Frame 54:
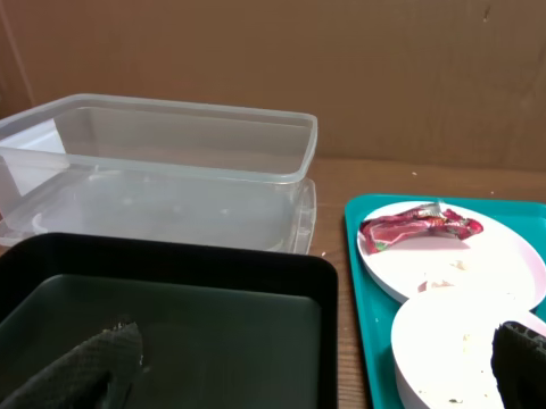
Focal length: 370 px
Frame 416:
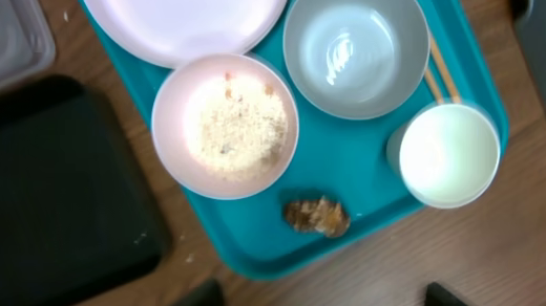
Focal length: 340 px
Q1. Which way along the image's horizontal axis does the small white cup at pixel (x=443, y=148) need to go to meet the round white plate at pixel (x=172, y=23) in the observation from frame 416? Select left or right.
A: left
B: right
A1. A

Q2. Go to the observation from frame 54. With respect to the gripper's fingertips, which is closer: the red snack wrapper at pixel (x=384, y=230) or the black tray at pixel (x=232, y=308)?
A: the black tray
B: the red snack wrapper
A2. A

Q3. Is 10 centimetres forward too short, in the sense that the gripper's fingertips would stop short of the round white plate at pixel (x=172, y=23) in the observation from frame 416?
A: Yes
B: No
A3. A

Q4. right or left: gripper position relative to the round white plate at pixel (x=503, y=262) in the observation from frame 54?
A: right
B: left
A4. B

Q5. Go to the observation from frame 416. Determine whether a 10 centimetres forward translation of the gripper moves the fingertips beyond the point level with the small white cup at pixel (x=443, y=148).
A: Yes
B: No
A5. B

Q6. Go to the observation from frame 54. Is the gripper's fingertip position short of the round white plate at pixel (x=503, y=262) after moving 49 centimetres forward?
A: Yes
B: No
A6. B

